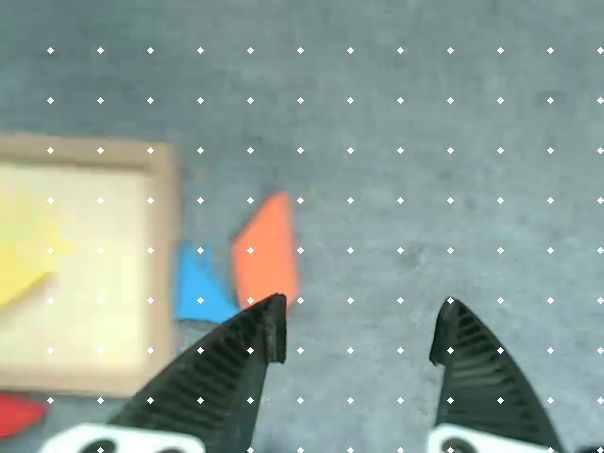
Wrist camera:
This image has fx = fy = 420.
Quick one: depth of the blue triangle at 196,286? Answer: About 20.0 cm
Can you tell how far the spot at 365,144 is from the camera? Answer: About 20.6 cm
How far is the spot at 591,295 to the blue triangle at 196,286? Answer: About 19.2 cm
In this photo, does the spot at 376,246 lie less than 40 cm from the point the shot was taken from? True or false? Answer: True
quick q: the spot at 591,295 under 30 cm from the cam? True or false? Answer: True
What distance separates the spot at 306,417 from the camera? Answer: About 21.0 cm
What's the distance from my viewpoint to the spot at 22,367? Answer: About 20.2 cm
